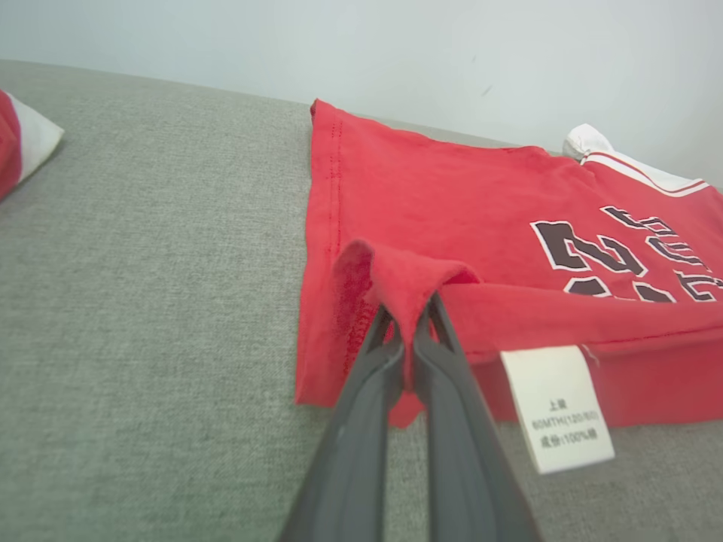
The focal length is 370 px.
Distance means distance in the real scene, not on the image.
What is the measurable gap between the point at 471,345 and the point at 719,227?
37.2cm

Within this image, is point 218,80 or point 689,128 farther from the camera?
point 689,128

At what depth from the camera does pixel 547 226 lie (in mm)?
236

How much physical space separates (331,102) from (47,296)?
0.42m

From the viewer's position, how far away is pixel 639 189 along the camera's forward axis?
1.047 ft

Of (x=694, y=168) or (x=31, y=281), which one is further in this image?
(x=694, y=168)

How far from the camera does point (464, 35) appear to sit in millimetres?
438

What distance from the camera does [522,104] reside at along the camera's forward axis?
0.50m

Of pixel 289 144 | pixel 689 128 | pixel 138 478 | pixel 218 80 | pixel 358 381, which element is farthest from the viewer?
pixel 689 128

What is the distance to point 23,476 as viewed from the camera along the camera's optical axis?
10.8cm

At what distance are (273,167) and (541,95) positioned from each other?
44.4cm

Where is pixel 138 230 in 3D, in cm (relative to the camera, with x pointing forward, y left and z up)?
(17.5, 10.0, 1.8)

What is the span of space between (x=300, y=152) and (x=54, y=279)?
15.1 cm

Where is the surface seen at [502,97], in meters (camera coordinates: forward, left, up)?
(0.492, -0.197, 0.243)

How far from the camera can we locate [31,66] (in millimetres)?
296

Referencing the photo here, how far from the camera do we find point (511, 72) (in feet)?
1.54

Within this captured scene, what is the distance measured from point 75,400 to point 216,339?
0.151 feet

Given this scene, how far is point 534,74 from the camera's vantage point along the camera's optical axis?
1.548ft

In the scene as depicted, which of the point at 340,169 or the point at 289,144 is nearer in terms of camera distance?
the point at 340,169

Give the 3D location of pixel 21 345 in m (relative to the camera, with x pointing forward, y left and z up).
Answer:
(0.132, 0.117, -0.026)

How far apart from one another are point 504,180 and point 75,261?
0.27 metres

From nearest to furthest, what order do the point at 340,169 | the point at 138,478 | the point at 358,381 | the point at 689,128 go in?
the point at 358,381 < the point at 138,478 < the point at 340,169 < the point at 689,128

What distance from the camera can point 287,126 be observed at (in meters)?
0.28
